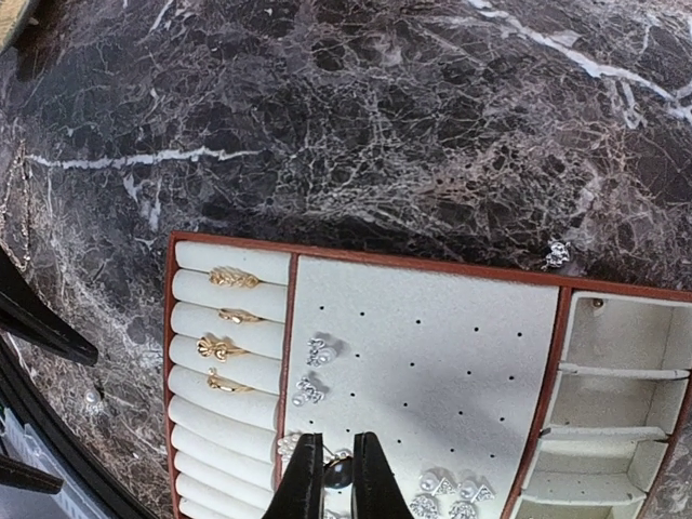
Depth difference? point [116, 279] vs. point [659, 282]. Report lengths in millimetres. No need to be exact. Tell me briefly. Point [116, 279] is more remote from the camera than point [659, 282] by 87 mm.
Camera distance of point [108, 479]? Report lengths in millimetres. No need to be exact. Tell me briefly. Looking through the camera, point [108, 479] is about 208 mm away.
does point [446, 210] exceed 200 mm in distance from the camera no
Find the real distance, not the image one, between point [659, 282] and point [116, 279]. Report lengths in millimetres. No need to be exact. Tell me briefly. Point [116, 279] lies at a distance from point [659, 282] of about 269 mm.
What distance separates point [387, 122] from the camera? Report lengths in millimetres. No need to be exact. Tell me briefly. The estimated depth of point [387, 122] from the camera is 140 mm.
